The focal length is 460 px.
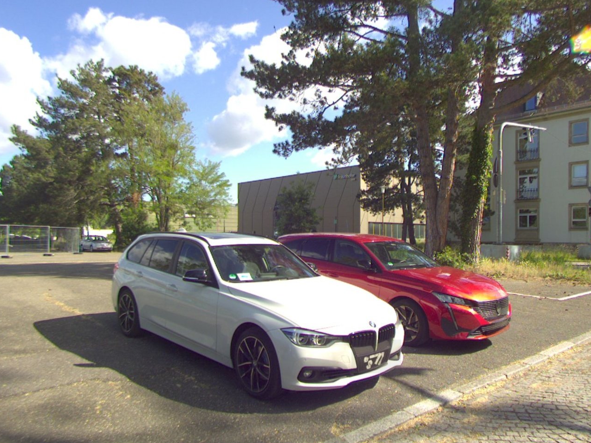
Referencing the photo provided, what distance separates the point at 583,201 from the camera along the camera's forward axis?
38841 mm

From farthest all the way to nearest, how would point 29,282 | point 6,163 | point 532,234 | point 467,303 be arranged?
point 6,163, point 532,234, point 29,282, point 467,303

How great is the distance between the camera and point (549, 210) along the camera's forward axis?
134 feet

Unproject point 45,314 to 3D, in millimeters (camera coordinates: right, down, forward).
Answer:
(-4117, 1469, 7532)

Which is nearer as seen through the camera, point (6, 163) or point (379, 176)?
point (379, 176)

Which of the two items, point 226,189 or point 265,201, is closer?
point 226,189

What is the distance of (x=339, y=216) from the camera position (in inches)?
2365

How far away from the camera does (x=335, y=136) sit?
13864mm

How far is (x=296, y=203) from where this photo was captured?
153 feet

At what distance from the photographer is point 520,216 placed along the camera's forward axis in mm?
42781

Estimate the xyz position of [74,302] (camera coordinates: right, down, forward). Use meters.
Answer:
(-4.17, 1.47, 8.62)

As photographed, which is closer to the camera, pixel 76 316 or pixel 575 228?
pixel 76 316

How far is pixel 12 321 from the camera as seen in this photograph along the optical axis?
6948 millimetres

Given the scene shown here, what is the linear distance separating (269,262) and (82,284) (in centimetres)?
665

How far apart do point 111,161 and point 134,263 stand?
136 feet

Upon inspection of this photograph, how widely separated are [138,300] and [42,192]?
41.6 meters

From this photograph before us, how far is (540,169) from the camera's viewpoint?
1631 inches

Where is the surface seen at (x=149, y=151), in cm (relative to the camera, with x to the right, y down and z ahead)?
(-1487, -680, 4674)

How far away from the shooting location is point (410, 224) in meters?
48.1

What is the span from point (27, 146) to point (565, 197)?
157ft

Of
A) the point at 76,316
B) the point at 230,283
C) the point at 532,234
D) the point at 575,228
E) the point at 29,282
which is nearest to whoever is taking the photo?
the point at 230,283

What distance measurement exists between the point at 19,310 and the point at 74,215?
3827cm

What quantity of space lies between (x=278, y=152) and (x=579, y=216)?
34647 millimetres
